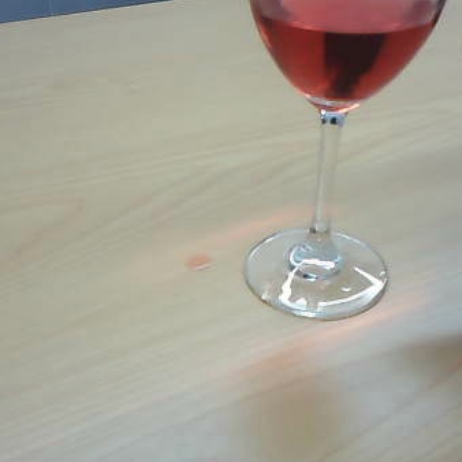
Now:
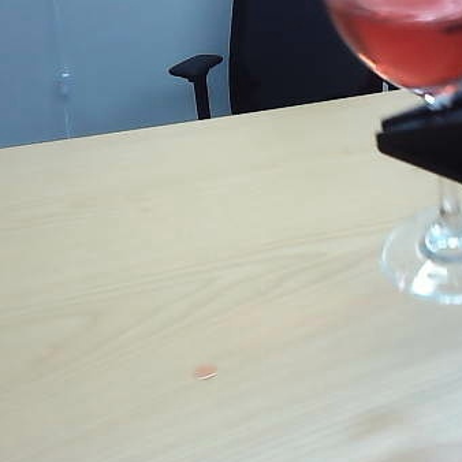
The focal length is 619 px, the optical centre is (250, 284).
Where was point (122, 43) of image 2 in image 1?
out of view
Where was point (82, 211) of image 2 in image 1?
[64, 93]
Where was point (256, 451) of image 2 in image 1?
[253, 343]
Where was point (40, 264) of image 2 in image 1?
[19, 149]
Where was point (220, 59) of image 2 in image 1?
out of view
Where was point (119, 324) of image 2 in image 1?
[106, 212]
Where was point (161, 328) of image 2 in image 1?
[152, 217]
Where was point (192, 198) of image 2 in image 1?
[184, 81]
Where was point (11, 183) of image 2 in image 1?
out of view
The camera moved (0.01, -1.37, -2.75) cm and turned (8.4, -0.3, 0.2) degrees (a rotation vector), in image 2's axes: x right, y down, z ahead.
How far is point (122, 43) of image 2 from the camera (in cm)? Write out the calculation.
Same point in image 1: out of view, so can't triangulate
Estimated depth ≈ 181.9 cm
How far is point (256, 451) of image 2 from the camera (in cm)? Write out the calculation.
Same point in image 1: (253, 343)
Lens distortion: small
Corrected for the turn = (253, 343) rotated by (-8.4, 0.3, -0.2) degrees = (257, 437)
Parallax in y = 437 - 451 = -14 px
Pixels from centre = 437 - 284 = 153 px
Depth = (focal length * move down - pixels from centre * move ahead) / parallax = (619 * (-1.37) - 153 * (-2.75)) / (-14) = (-848.03 - (-420.75)) / (-14) = -427.28 / (-14) = 30.5 cm
